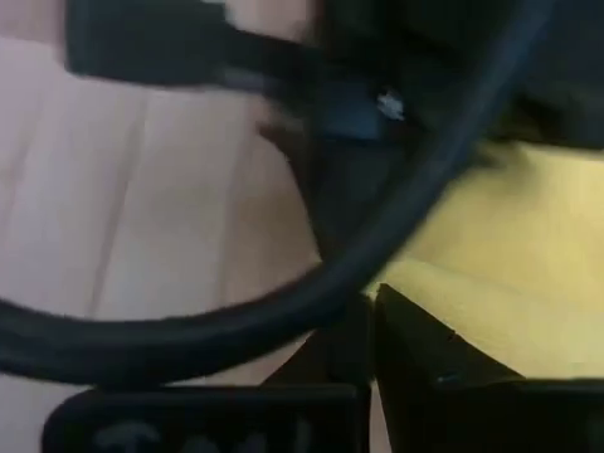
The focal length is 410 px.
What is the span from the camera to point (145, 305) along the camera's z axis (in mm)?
164

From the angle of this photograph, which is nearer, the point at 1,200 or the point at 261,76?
the point at 261,76

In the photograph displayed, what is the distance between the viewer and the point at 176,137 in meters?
0.186

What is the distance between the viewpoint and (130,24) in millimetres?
81

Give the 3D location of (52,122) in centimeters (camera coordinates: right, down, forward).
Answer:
(-10.8, -4.5, 18.4)

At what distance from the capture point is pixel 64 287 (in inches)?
6.44

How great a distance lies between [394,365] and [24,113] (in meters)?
0.190

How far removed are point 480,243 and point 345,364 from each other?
0.458ft

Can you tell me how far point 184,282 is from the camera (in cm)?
16.7

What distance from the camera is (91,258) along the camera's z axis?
0.168 meters

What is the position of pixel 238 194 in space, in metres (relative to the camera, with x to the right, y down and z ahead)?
(-0.027, -0.014, 0.180)

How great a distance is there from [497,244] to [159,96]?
169 mm

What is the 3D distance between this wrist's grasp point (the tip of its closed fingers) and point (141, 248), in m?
0.103

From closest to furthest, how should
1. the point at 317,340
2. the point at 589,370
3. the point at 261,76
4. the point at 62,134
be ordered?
the point at 317,340, the point at 261,76, the point at 589,370, the point at 62,134

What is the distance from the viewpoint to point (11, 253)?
0.166 meters

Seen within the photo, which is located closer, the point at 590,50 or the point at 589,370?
the point at 590,50

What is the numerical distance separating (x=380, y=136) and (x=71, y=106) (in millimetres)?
146

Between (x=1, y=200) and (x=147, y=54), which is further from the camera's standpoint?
(x=1, y=200)

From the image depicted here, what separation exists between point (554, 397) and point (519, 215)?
17.3cm

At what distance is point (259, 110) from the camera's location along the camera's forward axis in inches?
7.60

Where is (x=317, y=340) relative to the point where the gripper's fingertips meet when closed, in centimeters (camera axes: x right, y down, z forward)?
(-1.4, 0.1, -3.6)

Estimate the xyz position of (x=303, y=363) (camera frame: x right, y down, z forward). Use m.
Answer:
(0.000, 0.021, 0.064)

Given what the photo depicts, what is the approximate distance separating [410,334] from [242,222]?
11.4 cm

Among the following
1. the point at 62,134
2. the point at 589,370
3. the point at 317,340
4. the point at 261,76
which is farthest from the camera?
the point at 62,134

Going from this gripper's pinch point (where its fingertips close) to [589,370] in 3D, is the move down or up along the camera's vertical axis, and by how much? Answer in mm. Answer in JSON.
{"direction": "down", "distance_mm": 40}

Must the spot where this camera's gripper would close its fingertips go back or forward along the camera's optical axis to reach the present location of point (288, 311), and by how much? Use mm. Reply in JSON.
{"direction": "back", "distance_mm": 40}

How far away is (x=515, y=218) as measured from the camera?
186mm
